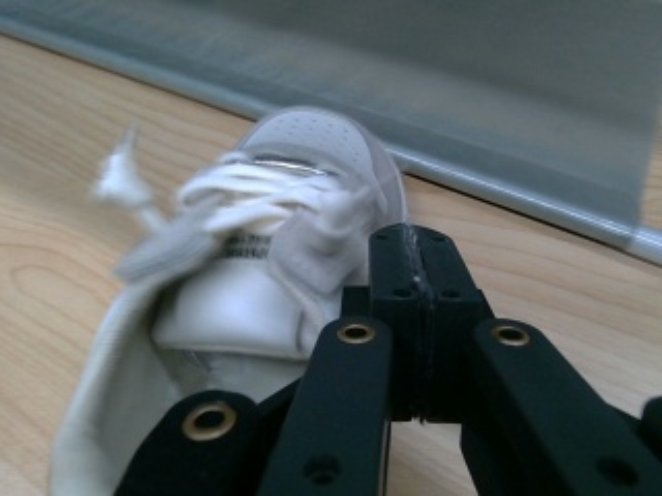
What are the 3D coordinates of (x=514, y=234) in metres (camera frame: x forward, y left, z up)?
(0.173, -0.073, 0.005)

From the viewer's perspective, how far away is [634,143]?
19.6cm

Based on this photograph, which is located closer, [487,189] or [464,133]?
[487,189]

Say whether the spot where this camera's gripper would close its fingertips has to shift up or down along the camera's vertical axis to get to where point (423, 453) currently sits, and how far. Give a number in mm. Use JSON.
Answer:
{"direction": "down", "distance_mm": 54}

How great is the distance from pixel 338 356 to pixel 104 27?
0.295m

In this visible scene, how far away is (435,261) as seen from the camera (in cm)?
9.1

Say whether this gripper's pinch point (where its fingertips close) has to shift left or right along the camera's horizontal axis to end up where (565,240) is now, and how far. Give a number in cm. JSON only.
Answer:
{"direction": "right", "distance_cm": 7.4}

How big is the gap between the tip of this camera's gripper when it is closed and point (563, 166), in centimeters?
12.4

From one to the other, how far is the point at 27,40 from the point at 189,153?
5.93 inches

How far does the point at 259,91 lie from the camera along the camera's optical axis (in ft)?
0.766

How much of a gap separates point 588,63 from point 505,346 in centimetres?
23.1

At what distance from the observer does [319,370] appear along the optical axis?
6.4cm

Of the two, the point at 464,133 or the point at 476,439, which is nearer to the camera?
the point at 476,439

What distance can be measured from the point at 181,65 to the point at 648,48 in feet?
0.851

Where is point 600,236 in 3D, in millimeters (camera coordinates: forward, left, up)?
(164, -104, 4)

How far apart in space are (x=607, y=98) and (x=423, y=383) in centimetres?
21.0

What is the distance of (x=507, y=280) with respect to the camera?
16.2cm

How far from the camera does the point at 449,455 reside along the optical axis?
0.129 m

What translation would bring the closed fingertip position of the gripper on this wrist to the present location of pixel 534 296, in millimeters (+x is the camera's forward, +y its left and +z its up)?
(46, -55, -11)

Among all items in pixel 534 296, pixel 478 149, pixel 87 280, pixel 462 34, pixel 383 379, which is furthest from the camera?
pixel 462 34

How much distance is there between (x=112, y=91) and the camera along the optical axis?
248 millimetres

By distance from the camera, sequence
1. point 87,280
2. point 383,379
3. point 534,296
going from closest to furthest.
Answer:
point 383,379, point 534,296, point 87,280

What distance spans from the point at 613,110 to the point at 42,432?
0.267 meters

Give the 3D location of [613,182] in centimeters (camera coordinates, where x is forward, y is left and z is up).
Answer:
(18.4, -12.2, 2.8)

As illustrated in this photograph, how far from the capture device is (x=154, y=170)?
0.691ft

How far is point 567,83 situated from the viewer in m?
0.223

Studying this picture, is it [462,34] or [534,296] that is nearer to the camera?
[534,296]
